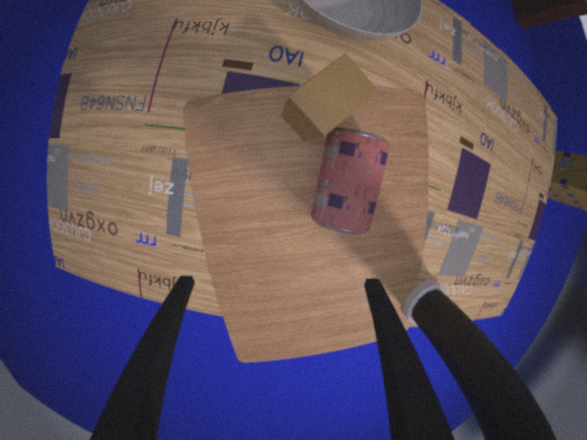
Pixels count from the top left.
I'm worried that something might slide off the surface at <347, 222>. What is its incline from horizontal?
10 deg
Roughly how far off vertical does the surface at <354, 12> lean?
90 deg
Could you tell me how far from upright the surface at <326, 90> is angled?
90 deg
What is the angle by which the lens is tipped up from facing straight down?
18 deg
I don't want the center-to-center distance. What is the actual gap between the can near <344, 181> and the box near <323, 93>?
6mm
